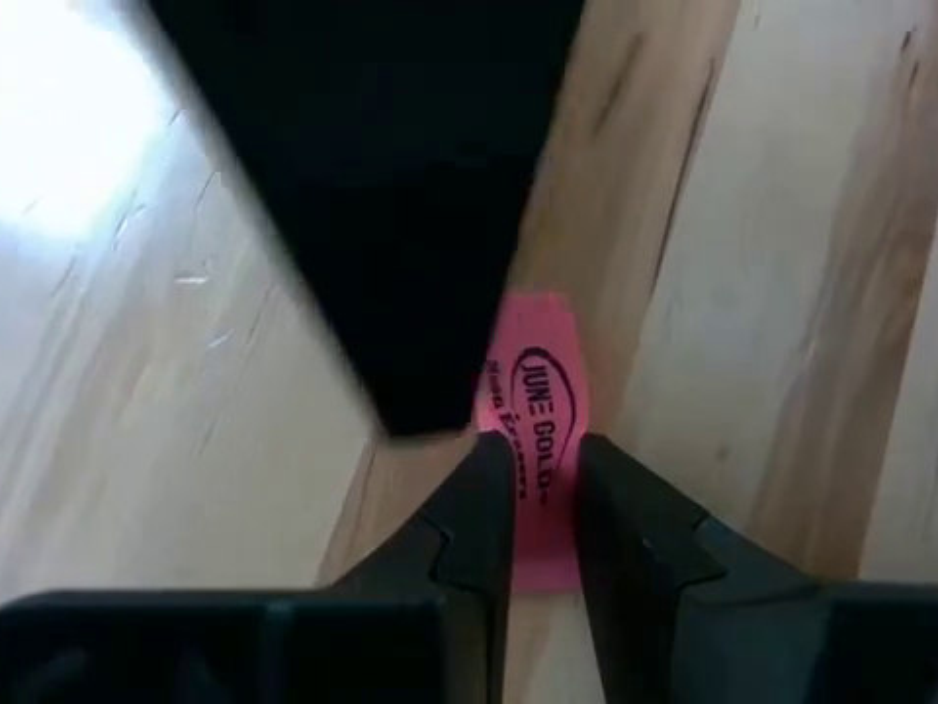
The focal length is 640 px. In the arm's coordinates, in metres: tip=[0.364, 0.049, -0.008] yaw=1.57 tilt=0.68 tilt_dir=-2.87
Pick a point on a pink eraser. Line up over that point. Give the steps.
Pink eraser: at (536, 401)
Where the gripper would land: (550, 468)
Gap right in the image ≈ -0.003 m
Gap up in the image ≈ 0.012 m
Image right, in the arm's axes = (cos(yaw), sin(yaw)) = (cos(1.57), sin(1.57)) = (0.001, 1.000)
Image up, in the arm's axes = (-sin(yaw), cos(yaw)) = (-1.000, 0.001)
Move = gap right × image right + gap up × image up = -0.003 × (0.001, 1.000) + 0.012 × (-1.000, 0.001) = (-0.012, -0.003) m
Target = tip + move = (0.364, 0.049) + (-0.012, -0.003) = (0.352, 0.046) m
Distance to move = √((-0.012)² + (-0.003)²) = 0.012 m
Lined up already (within 0.02 m)? 0.012 < 0.02, so yes
